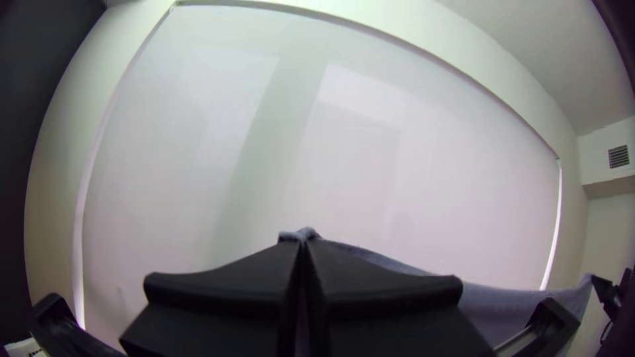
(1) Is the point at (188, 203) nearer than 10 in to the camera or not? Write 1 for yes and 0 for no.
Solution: 0
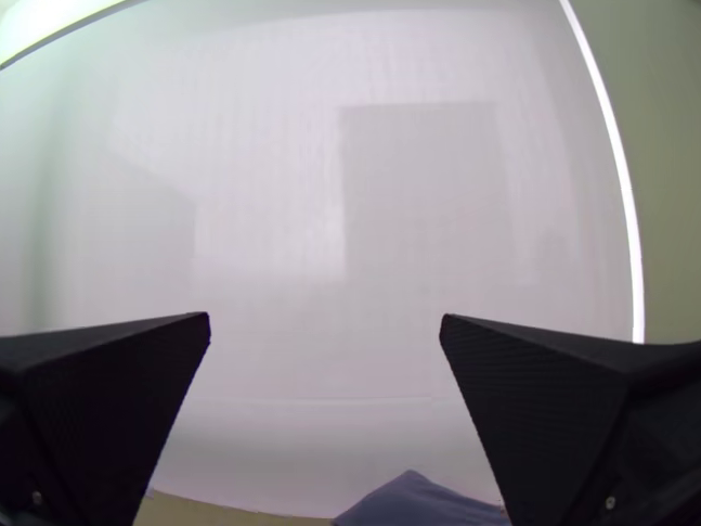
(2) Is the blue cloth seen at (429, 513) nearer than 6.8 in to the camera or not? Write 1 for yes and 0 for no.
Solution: 0
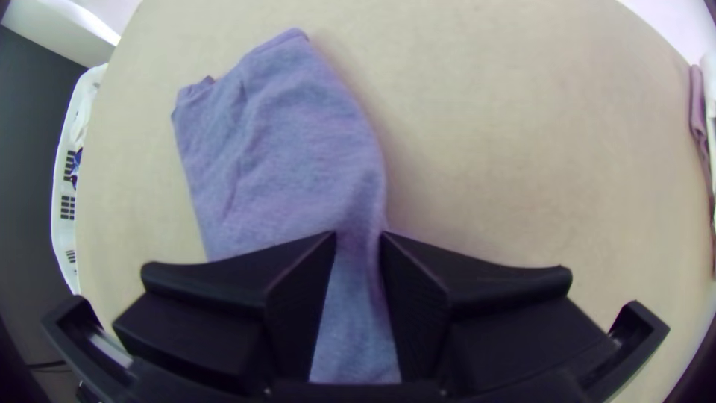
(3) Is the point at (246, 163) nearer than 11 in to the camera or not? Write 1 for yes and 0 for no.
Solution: 1
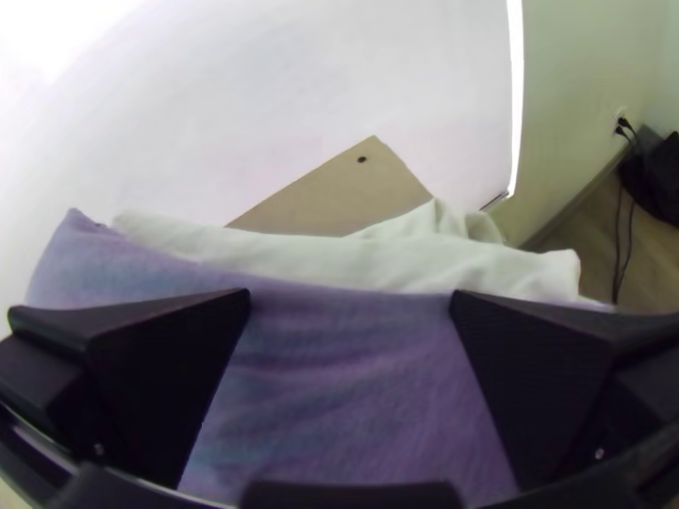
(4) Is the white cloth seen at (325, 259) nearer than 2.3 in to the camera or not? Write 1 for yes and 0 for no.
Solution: 0
